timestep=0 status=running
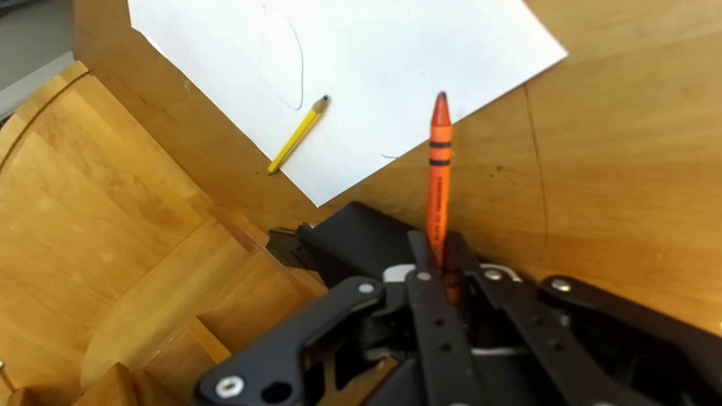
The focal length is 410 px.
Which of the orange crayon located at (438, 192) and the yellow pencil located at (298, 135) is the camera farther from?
Farther: the yellow pencil

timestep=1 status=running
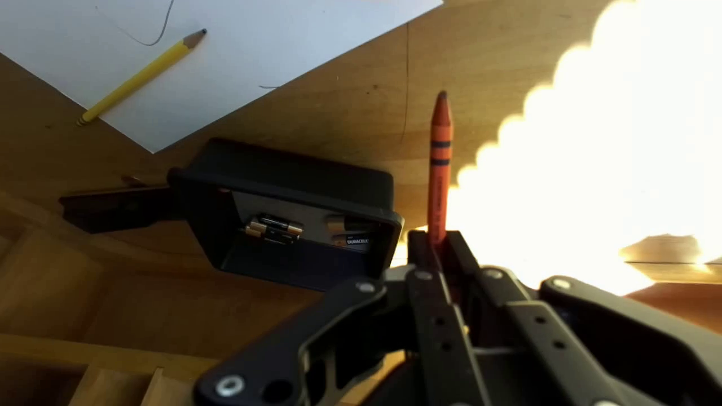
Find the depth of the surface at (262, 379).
8.5 cm or so.

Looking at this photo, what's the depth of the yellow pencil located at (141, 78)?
It's 28.1 cm away.

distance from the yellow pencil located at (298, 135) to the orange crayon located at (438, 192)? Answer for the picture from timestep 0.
It's about 16.3 cm.

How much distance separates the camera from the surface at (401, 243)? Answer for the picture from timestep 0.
The surface at (401, 243) sits about 26.2 cm away.

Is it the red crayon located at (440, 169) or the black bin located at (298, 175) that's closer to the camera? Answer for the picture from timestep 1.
It's the red crayon.

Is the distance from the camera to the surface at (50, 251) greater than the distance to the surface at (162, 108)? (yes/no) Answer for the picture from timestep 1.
Yes.

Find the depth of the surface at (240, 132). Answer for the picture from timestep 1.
Close to 31.6 cm.

